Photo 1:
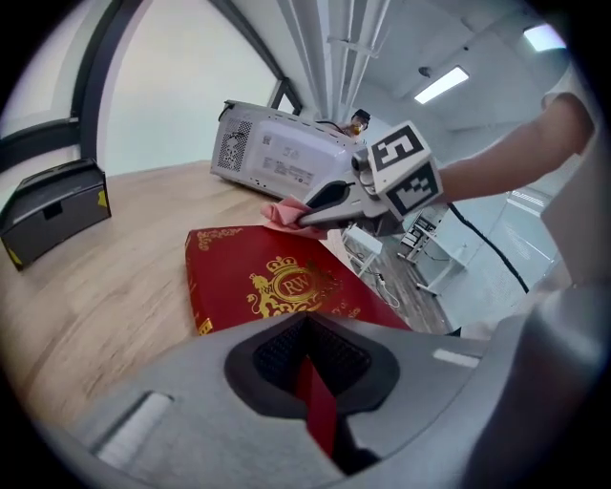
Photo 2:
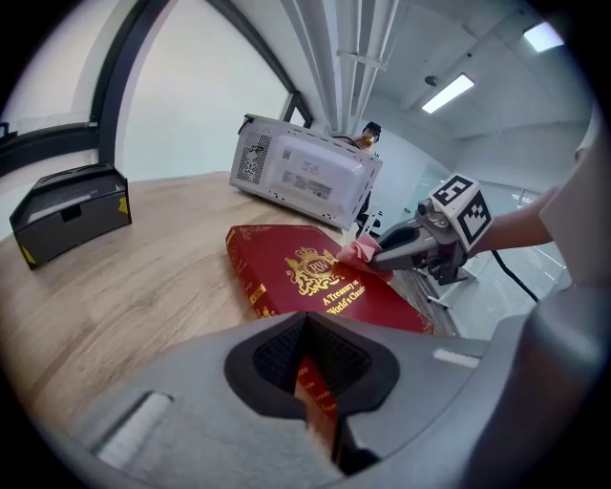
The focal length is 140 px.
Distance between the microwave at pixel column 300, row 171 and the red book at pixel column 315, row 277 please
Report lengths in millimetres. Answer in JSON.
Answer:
{"estimate_mm": 315}
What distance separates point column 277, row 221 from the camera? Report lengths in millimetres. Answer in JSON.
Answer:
{"estimate_mm": 379}
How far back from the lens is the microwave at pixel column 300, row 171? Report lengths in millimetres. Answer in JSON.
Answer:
{"estimate_mm": 373}
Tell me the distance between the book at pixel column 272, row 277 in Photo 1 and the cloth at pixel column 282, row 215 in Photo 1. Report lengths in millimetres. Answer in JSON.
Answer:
{"estimate_mm": 96}
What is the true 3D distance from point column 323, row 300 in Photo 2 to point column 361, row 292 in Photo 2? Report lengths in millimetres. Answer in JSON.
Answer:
{"estimate_mm": 61}
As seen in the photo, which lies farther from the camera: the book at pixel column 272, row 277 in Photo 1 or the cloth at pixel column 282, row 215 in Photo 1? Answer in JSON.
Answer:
{"estimate": "cloth"}
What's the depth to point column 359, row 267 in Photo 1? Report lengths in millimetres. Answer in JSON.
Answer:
{"estimate_mm": 1781}
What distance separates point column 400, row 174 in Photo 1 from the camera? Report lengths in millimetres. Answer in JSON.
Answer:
{"estimate_mm": 111}
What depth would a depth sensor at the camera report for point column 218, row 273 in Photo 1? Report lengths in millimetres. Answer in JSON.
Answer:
{"estimate_mm": 123}
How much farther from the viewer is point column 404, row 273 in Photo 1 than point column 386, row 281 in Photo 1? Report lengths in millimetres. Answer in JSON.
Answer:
{"estimate_mm": 447}
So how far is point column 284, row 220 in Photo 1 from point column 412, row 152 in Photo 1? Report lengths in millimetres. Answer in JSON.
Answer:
{"estimate_mm": 171}
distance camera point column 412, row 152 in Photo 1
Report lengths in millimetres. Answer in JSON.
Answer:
{"estimate_mm": 104}
